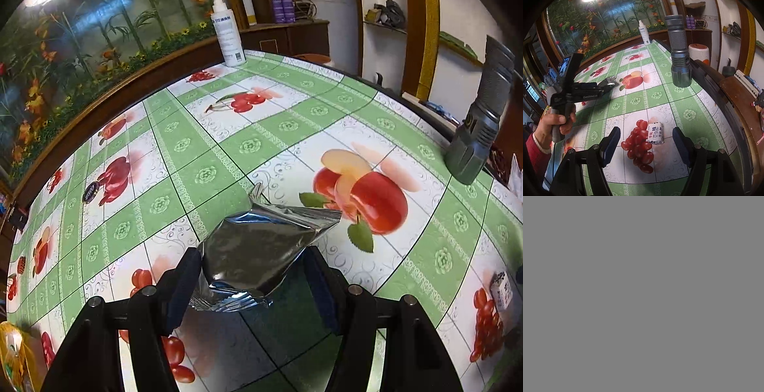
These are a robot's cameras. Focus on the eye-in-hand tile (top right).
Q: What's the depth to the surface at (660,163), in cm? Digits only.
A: 11.4
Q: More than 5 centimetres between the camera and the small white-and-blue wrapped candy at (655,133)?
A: Yes
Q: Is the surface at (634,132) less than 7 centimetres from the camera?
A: No
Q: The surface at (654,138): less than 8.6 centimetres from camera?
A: No
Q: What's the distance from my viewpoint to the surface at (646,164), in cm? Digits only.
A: 11.7
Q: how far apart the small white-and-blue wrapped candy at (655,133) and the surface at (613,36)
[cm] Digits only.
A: 139.0
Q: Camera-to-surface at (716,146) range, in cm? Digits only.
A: 8.8
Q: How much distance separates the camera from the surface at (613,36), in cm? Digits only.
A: 98.7
